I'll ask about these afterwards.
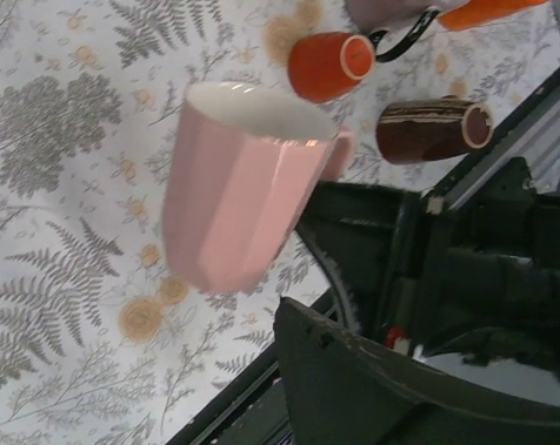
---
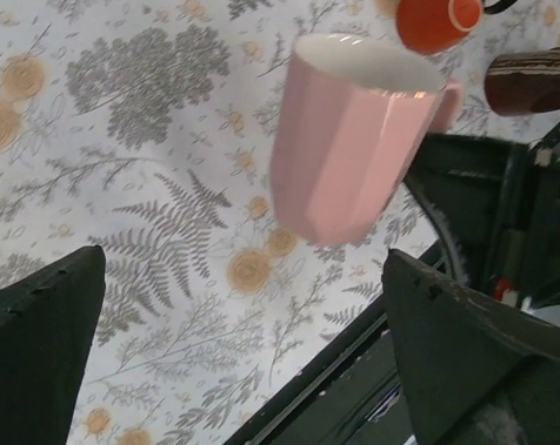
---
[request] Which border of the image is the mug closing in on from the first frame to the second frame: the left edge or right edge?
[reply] Right edge.
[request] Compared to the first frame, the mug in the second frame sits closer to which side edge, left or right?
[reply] Right.
